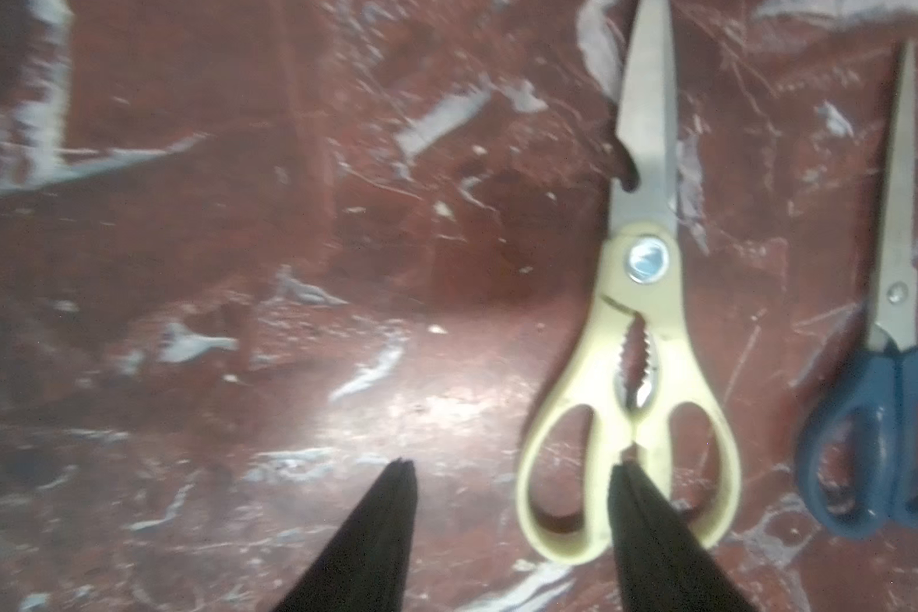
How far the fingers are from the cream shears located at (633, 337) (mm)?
~72 mm.
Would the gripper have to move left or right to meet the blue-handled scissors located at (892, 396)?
Right.
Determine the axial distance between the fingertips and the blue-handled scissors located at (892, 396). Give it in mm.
~46 mm.
